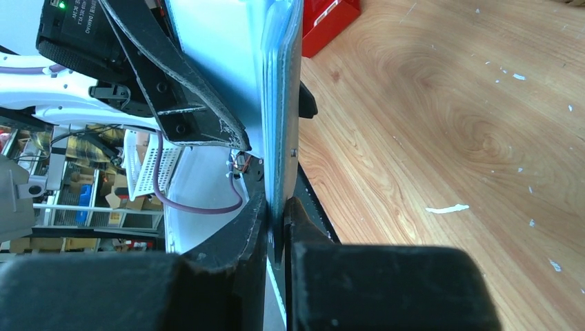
<question>Compute the depth of the surface at (x=96, y=160) in camera coordinates.
a. 54 in
b. 29 in</question>
<answer>a</answer>
<question>Compute the depth of the surface at (x=348, y=240) in camera coordinates.
a. 3 in
b. 12 in
c. 6 in</question>
<answer>b</answer>
<question>Compute the depth of the surface at (x=374, y=100) in camera coordinates.
a. 58 in
b. 6 in
c. 12 in
d. 27 in</question>
<answer>c</answer>
